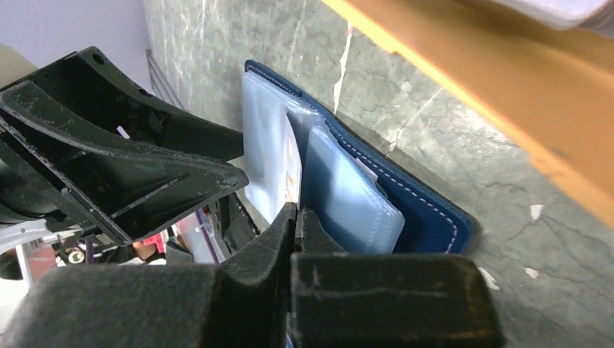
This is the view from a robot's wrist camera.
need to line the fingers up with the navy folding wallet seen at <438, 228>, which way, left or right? Easy: right.
